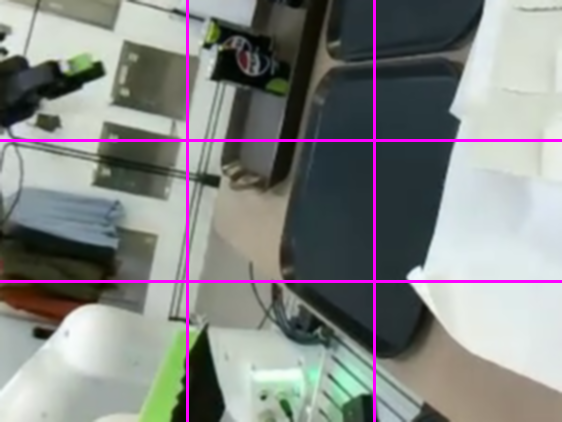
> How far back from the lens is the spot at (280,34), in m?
Measured from the camera, the spot at (280,34) is 1.028 m away.
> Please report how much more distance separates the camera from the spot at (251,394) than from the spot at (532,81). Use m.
With the spot at (532,81) set to zero depth, the spot at (251,394) sits at 0.701 m.
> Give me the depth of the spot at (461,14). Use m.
The depth of the spot at (461,14) is 0.555 m.
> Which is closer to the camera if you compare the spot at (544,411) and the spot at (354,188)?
In the depth comparison of the spot at (544,411) and the spot at (354,188), the closer one is the spot at (544,411).
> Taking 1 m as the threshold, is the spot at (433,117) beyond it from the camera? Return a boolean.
False
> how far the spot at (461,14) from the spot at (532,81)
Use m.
The spot at (532,81) lies at a distance from the spot at (461,14) of about 0.192 m.
